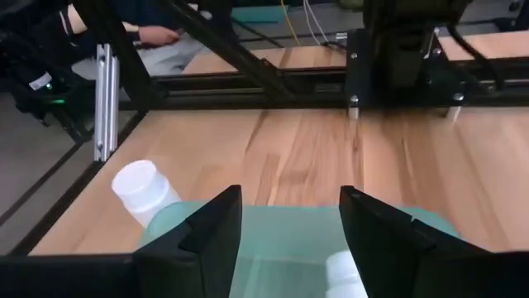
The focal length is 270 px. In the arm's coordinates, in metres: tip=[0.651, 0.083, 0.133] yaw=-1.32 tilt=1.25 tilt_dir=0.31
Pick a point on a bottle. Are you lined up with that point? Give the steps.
Bottle: at (145, 193)
Where the gripper would land if lowered vertically: below the picture
Gap right in the picture ~ -0.118 m
Gap up in the picture ~ 0.065 m
Picture right, in the arm's axes = (cos(yaw), sin(yaw)) = (cos(-1.32), sin(-1.32)) = (0.248, -0.969)
Picture up, in the arm's axes = (-sin(yaw), cos(yaw)) = (0.969, 0.248)
Move = gap right * picture right + gap up * picture up = -0.118 * (0.248, -0.969) + 0.065 * (0.969, 0.248) = (0.034, 0.130) m
New position = tip + move = (0.651, 0.083) + (0.034, 0.130) = (0.685, 0.213) m
Length of the move = sqrt(0.034**2 + 0.130**2) = 0.134 m
Lined up (within 0.02 m)? 0.134 >= 0.02, so no
